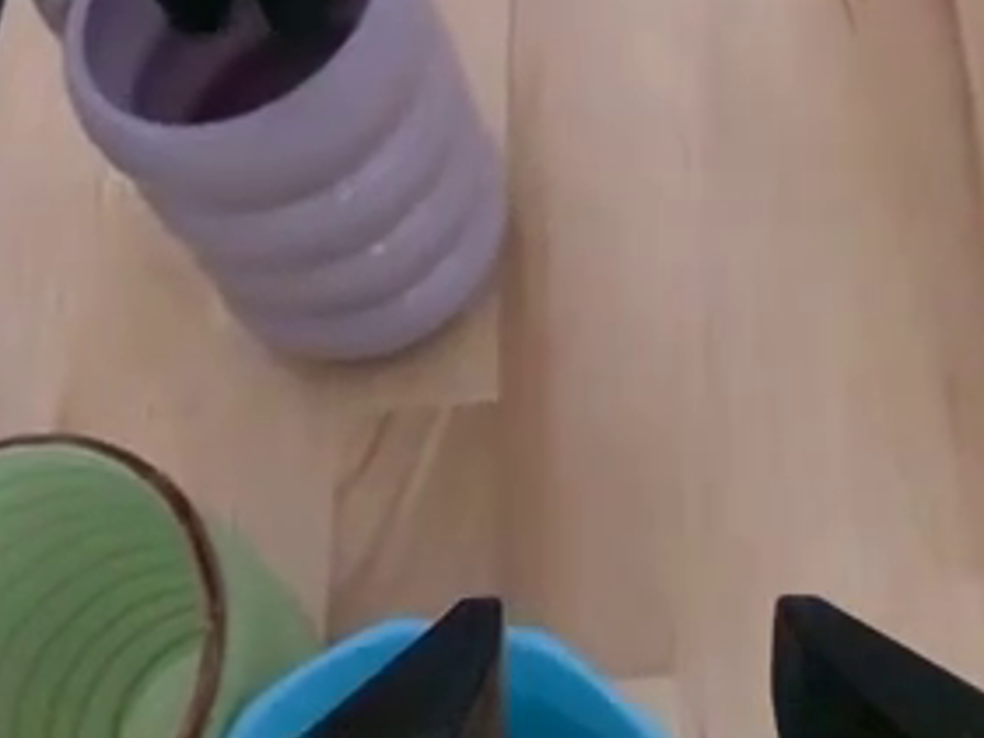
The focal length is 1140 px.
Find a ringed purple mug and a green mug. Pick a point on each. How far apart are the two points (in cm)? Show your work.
Ringed purple mug: at (309, 155), depth ≈ 24.7 cm
Green mug: at (50, 624), depth ≈ 25.4 cm
Offset across the image ≈ 11.9 cm
Depth offset = 25.4 - 24.7 = 0.7 cm
Total distance = √(offset across the image² + depth offset²) = √(11.9² + 0.7²) = 11.9 cm
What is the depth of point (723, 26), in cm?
35.8
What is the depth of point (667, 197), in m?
0.34
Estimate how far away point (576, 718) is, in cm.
20.6
